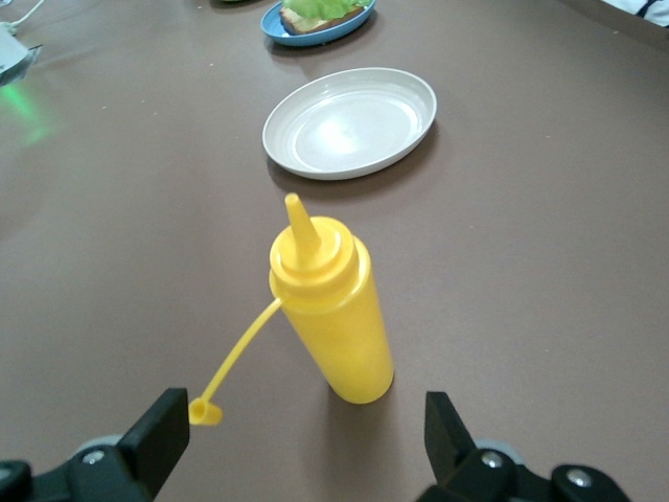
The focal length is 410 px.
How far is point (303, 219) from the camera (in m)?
0.16
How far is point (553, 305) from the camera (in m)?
0.29
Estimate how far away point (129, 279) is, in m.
0.40
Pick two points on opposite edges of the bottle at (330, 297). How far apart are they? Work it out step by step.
Real span ≈ 4.4 cm
Edges: (290, 323), (371, 272)
Span in the image = √((371 − 290)² + (323 − 272)²) = 96 px
